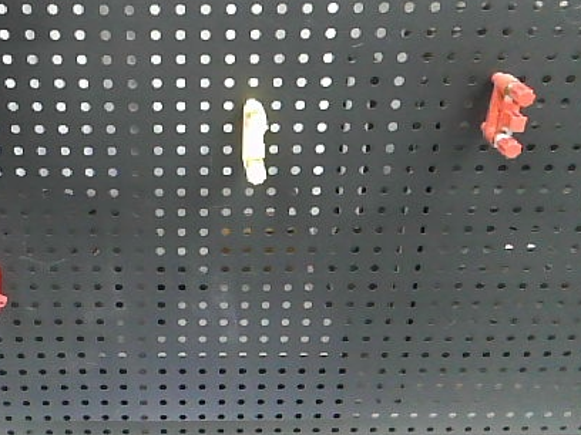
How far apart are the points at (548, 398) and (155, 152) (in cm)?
38.4
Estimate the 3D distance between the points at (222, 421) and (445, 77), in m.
0.322
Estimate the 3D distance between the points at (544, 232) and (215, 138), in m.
0.249
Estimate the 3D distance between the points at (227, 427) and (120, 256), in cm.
18.5
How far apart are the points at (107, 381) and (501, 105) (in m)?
0.352
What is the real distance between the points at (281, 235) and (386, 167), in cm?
8.7
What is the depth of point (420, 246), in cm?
50.9
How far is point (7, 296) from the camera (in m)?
0.523
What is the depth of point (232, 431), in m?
0.587
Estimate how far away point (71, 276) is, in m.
0.516
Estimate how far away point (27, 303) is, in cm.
52.8
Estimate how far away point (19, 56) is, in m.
0.445
